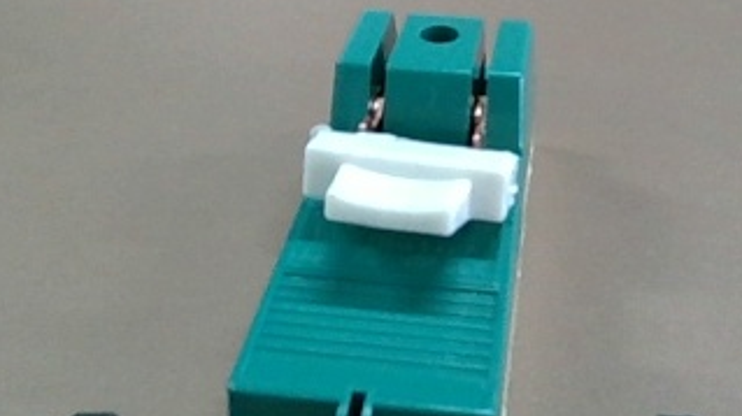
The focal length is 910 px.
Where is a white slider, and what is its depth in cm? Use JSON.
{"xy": [380, 180], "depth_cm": 15.9}
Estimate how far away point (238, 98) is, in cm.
27.1
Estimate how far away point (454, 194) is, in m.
0.16
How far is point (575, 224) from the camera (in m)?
0.22
